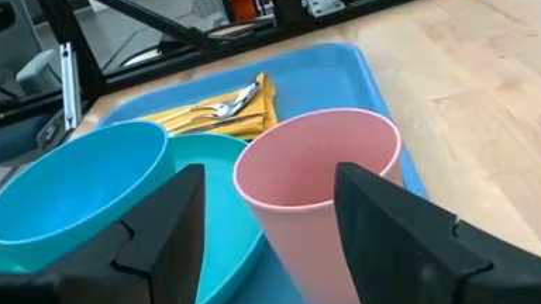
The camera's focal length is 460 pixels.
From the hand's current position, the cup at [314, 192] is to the right.
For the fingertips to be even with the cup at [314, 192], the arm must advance 4.7 in.
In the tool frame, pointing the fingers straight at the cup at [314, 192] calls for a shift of 1.5 in to the right and 3.1 in down.
